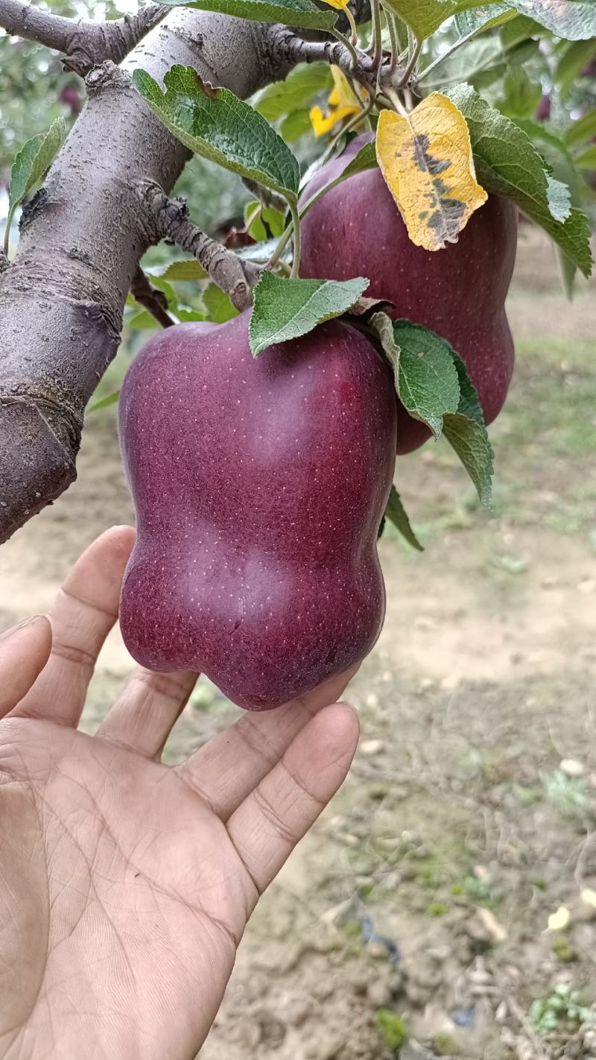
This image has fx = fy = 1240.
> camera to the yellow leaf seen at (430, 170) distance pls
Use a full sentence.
The distance between the lens and the yellow leaf seen at (430, 170) is 300 mm.
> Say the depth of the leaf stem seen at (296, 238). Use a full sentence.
From where the picture was taken, the leaf stem seen at (296, 238) is about 329 mm away.
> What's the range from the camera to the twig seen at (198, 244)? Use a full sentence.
Looking through the camera, the twig seen at (198, 244) is about 334 mm away.
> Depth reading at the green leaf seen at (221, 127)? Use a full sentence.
The depth of the green leaf seen at (221, 127) is 309 mm.
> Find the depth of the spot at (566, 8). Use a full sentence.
The spot at (566, 8) appears at a camera distance of 304 mm.
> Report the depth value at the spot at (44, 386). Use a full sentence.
The spot at (44, 386) sits 288 mm from the camera.
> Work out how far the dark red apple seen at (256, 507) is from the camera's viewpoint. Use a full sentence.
From the lens, the dark red apple seen at (256, 507) is about 329 mm away.
